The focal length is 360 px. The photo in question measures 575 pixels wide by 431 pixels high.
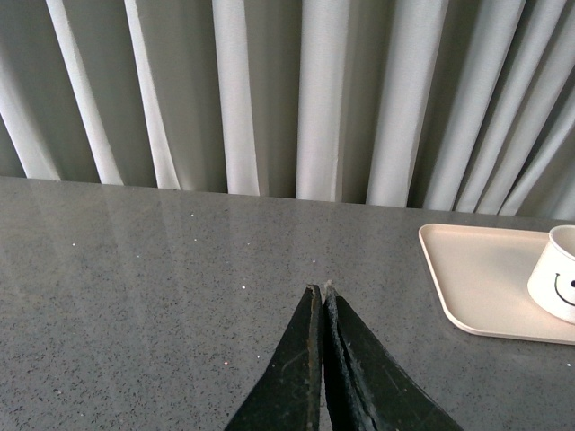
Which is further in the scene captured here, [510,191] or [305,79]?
[510,191]

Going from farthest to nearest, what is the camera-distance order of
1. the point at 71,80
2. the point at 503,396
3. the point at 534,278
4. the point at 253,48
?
the point at 71,80 > the point at 253,48 > the point at 534,278 > the point at 503,396

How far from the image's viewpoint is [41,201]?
64.5cm

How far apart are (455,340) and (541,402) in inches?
3.46

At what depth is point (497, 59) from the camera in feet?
1.580

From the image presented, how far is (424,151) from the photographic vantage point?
2.039ft

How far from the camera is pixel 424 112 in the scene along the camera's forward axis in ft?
1.776

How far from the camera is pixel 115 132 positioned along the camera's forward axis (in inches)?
25.32

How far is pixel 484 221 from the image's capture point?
2.015 feet

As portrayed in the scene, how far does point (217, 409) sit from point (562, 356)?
36.3cm

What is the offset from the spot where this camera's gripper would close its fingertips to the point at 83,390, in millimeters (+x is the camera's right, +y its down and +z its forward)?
(-201, 138, 233)

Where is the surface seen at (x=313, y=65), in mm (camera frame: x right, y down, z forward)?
(39, -230, 527)

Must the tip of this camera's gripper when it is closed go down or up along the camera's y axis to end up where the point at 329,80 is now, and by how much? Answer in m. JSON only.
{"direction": "up", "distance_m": 0.230}

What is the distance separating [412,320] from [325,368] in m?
0.366

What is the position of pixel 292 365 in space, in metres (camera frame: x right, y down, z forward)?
(0.001, 0.027, 0.068)

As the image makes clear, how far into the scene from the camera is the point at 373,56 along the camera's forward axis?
0.543 meters

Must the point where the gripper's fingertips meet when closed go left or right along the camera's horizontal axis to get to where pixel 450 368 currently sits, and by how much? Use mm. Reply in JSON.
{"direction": "right", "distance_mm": 159}

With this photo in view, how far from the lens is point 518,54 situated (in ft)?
1.589

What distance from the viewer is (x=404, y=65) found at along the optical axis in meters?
0.512

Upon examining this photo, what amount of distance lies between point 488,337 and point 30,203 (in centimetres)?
74.8

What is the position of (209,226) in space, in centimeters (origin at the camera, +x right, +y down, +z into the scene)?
(-12.5, 0.9, 58.2)

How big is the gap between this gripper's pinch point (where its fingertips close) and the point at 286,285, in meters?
0.366

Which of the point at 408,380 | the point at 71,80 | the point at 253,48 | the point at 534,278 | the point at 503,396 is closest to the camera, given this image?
the point at 408,380

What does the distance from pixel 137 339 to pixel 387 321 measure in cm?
28.0

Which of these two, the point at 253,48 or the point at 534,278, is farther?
the point at 253,48

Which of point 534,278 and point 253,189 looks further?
point 253,189

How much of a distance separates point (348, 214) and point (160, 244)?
31.4 centimetres
